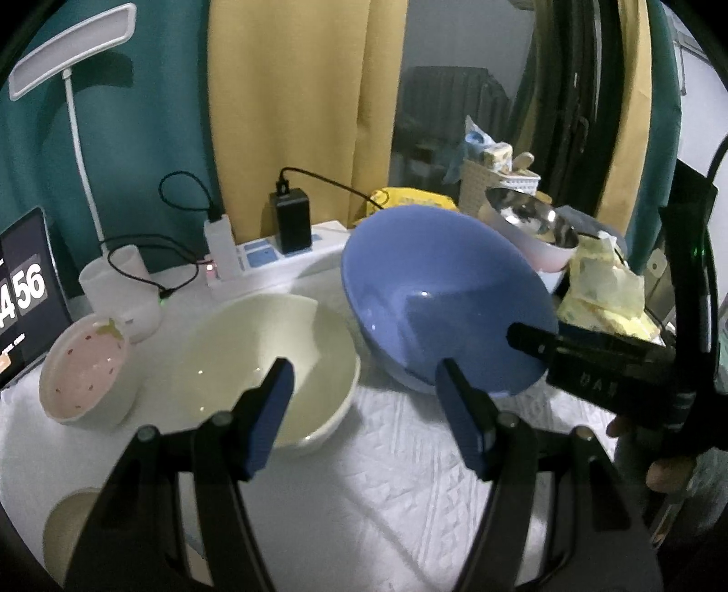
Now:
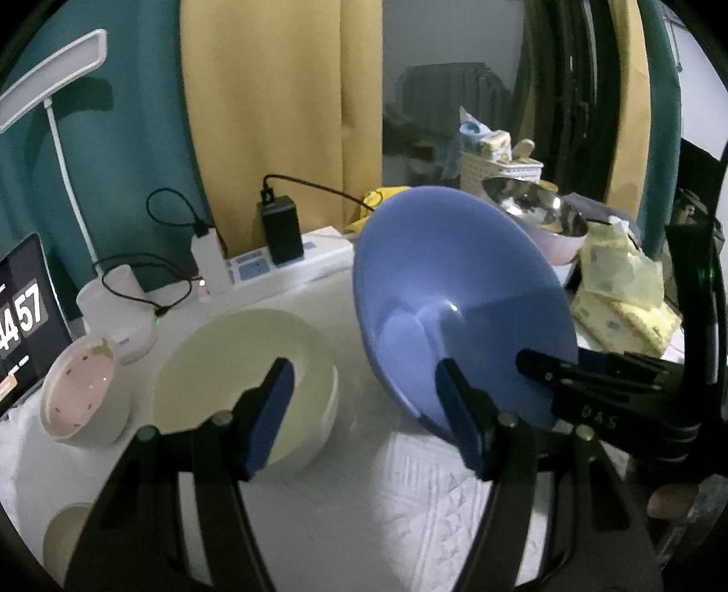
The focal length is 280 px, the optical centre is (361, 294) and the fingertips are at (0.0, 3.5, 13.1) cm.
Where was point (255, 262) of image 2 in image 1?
[264, 250]
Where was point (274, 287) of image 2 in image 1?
[281, 275]
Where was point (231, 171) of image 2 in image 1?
[247, 161]
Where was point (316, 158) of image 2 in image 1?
[331, 155]
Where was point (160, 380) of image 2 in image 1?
[167, 363]
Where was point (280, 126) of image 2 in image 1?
[300, 122]
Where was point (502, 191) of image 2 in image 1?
[502, 201]
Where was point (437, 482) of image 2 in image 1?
[439, 460]
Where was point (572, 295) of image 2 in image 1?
[558, 301]
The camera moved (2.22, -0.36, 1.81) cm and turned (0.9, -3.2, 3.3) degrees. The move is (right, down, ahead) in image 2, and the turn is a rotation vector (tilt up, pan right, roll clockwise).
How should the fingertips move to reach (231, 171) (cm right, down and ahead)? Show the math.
Same point in image 1: (247, 161)
Lens distortion: too large to triangulate
Depth by eye ≈ 26.3 cm
Right of the camera ≈ -14.4 cm
Down from the camera ≈ -13.4 cm
Offset = (right, down, depth) - fingertips = (-14.4, -13.4, 26.3) - (0.0, 3.5, 13.1) = (-14.4, -16.9, 13.2) cm
If I closed now, would that point be between the fingertips? no
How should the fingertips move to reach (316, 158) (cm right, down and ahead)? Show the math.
Same point in image 1: (331, 155)
Lens distortion: small
Corrected for the turn = (331, 155) rotated by (-0.9, 3.2, -3.3) degrees = (339, 163)
Parallax in x = 339 - 316 = 23 px
Pixels from centre = 339 - 361 = -22 px
Depth = (focal length × move right - pixels from centre × move ahead) / parallax = (280 × 2.22 - (-22) × 1.81) / 23 = (621.6 - (-39.82)) / 23 = 661.42 / 23 = 28.8 cm
Right of the camera ≈ -5.1 cm
Down from the camera ≈ -15.3 cm
Offset = (right, down, depth) - fingertips = (-5.1, -15.3, 28.8) - (0.0, 3.5, 13.1) = (-5.1, -18.8, 15.7) cm
If I closed now, would that point be between the fingertips? no
